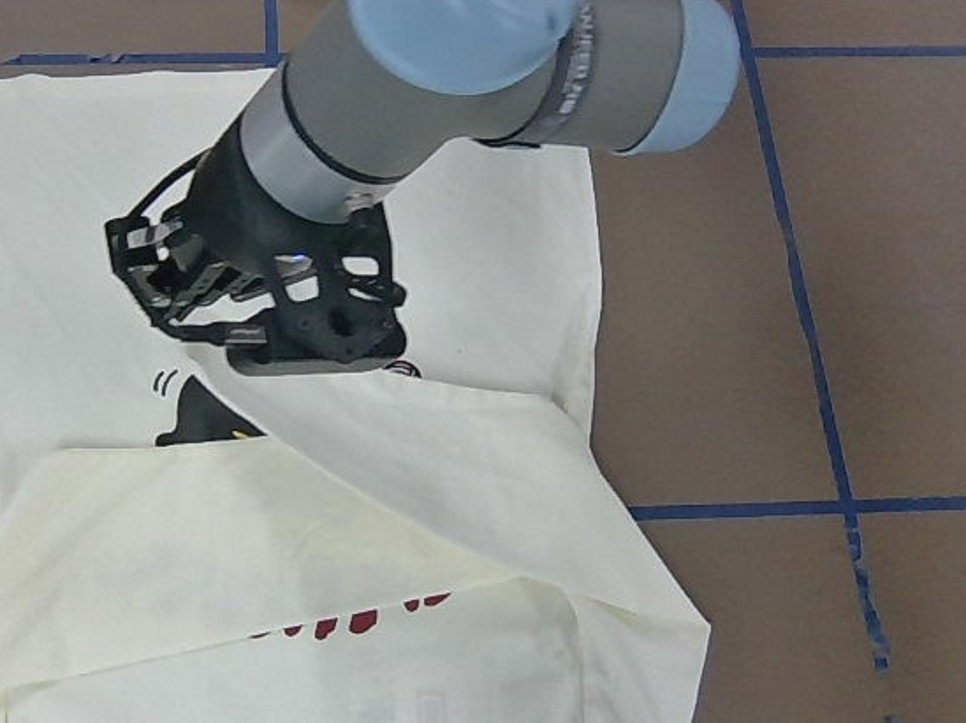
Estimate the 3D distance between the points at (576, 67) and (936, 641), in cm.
53.5
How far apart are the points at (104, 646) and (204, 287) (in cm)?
27.8
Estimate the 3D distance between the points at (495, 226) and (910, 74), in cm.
39.2
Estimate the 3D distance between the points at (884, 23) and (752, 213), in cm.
24.0
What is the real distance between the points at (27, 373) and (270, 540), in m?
0.215
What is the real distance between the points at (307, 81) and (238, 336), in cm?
11.2
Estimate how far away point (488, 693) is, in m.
0.788
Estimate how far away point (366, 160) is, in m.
0.510
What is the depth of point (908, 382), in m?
0.902
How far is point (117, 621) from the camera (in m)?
0.797
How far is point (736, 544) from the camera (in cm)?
84.5
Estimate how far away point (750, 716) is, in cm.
79.3
